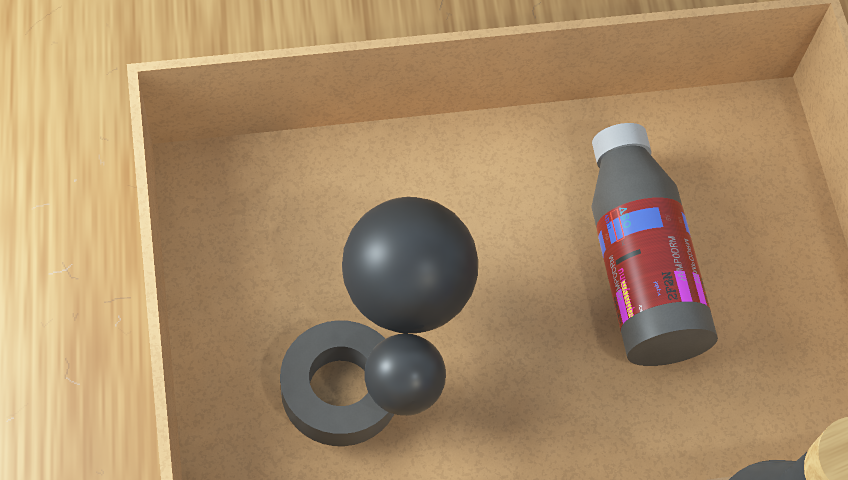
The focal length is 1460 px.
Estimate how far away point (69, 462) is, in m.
0.726
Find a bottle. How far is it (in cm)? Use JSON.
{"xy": [648, 252], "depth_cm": 74.3}
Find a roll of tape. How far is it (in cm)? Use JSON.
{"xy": [311, 407], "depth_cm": 72.3}
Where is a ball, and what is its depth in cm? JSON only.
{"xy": [410, 265], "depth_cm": 68.3}
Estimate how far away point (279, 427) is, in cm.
73.8
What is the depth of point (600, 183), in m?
0.777
